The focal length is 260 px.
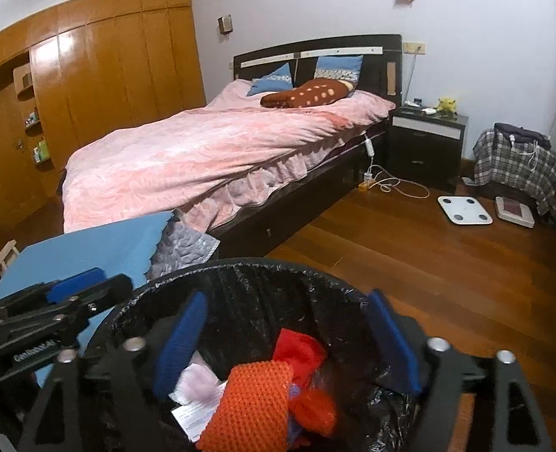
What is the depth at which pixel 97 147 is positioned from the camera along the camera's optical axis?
142.7 cm

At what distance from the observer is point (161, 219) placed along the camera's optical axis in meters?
0.508

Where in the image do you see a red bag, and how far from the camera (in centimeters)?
[298, 352], 31.0 centimeters

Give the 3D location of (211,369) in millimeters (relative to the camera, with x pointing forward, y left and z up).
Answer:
(342, 103, -219)

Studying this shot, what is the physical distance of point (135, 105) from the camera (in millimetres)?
2659

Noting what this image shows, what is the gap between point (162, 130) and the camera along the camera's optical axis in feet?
4.770

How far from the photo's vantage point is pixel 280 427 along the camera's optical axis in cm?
20.9

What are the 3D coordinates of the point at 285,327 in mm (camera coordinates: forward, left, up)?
(337, -9, -139)

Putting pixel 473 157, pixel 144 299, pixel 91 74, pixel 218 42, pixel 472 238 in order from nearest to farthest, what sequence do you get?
pixel 144 299, pixel 472 238, pixel 473 157, pixel 91 74, pixel 218 42

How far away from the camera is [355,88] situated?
1.655 meters

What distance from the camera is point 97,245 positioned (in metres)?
0.457

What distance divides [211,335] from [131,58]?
11.425 feet

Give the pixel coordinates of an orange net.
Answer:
(249, 410)

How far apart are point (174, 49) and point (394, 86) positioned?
2.877 meters

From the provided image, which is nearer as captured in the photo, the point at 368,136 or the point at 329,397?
the point at 329,397

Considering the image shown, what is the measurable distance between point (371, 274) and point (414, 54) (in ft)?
5.252

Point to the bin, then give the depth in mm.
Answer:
(245, 271), 344 mm

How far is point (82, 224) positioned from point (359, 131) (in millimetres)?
1410

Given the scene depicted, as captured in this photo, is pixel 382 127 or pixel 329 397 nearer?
pixel 329 397

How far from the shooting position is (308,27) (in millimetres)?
1797
